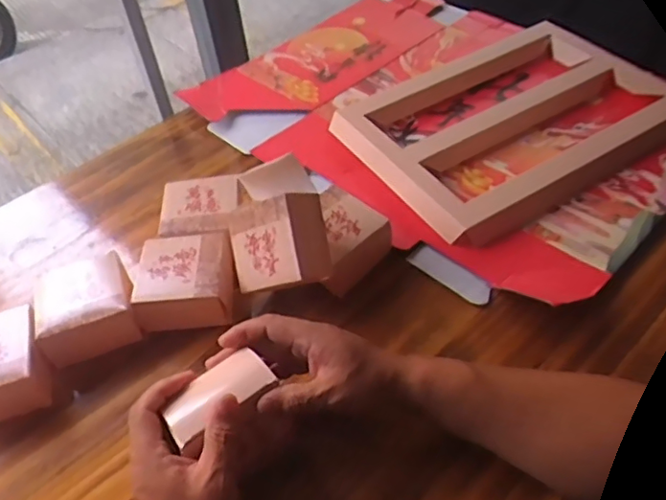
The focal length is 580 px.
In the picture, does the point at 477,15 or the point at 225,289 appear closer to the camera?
the point at 225,289

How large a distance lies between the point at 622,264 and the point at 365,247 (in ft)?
0.883

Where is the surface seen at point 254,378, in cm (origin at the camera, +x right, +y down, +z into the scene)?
(-6.2, 10.2, 46.1)

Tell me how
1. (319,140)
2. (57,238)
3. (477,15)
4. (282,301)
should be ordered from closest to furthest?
(282,301) → (57,238) → (319,140) → (477,15)

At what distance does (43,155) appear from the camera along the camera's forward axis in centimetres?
223.6

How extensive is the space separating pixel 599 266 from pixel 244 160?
18.11 inches

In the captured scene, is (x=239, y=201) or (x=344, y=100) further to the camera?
(x=344, y=100)

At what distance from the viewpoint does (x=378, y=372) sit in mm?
460

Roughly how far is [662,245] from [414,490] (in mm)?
376

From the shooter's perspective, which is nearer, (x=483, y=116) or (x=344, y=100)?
(x=483, y=116)

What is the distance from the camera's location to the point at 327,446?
52.3cm

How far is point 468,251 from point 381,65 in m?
0.401

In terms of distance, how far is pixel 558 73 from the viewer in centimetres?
81.3

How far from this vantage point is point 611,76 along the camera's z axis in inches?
30.81

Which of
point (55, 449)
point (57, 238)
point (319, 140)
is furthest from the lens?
point (319, 140)

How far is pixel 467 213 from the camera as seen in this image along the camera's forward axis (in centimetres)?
64.2

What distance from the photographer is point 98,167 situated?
79.9cm

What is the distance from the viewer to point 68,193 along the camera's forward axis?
754mm

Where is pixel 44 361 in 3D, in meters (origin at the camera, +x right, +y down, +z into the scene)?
(-0.274, 0.106, 0.550)

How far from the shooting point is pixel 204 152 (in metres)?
0.810

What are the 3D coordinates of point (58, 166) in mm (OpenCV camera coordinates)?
(-1017, -311, 2152)

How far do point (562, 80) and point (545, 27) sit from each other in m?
0.114

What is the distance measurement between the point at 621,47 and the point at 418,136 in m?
0.593
